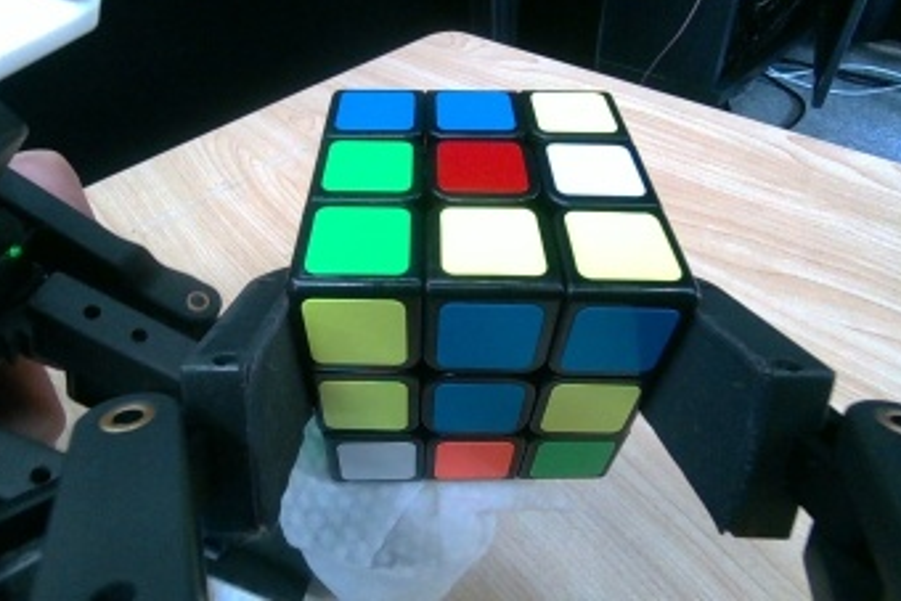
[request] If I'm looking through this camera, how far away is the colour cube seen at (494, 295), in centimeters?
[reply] Roughly 7.1 centimeters.
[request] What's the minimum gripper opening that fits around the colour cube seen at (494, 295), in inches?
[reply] Around 2.0 inches, I'd say.
